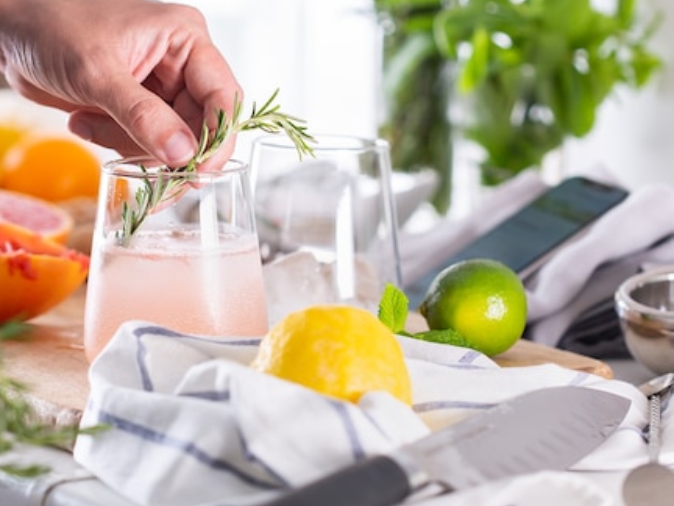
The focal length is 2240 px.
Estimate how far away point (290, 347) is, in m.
1.007
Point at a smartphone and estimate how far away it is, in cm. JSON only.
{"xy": [534, 230], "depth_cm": 137.5}
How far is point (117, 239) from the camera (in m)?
1.138
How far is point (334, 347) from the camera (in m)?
1.002
